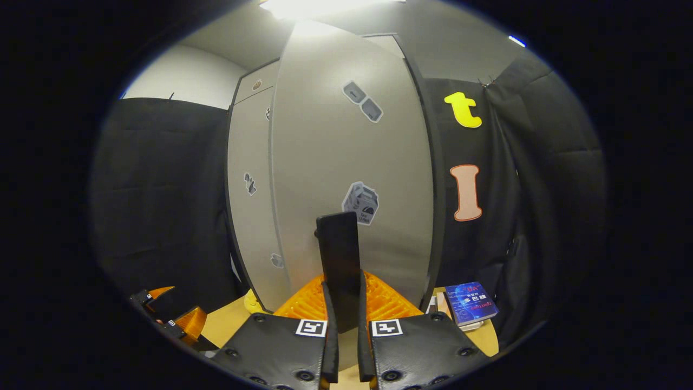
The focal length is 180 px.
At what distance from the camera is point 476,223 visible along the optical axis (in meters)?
0.588

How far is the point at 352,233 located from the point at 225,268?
0.700 meters

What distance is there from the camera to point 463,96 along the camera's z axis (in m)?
0.564

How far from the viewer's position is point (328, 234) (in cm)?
13.7

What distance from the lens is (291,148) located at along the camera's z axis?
18.7 centimetres

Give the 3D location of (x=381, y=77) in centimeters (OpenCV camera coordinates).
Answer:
(3.8, -15.4, 14.8)

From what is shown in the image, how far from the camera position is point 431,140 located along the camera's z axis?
150 millimetres

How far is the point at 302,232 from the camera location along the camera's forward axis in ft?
0.632

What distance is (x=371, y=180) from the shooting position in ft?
0.559

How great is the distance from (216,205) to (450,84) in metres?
1.265

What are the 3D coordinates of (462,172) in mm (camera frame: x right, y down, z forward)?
(482, -126, 612)

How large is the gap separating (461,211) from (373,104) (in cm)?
66.0

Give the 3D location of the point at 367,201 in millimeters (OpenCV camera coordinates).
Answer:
(20, 2, 173)

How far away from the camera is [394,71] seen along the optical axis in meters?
0.143

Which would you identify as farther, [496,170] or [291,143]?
[496,170]

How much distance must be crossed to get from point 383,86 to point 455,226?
2.225ft

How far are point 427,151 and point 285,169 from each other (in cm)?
15.8

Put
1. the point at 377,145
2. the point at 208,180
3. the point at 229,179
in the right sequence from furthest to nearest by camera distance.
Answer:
the point at 208,180 → the point at 229,179 → the point at 377,145

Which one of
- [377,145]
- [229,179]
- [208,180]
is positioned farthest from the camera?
[208,180]

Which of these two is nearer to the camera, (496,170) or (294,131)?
(294,131)

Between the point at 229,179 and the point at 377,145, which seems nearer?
the point at 377,145

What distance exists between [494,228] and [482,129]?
0.508m

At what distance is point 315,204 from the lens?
0.608 ft
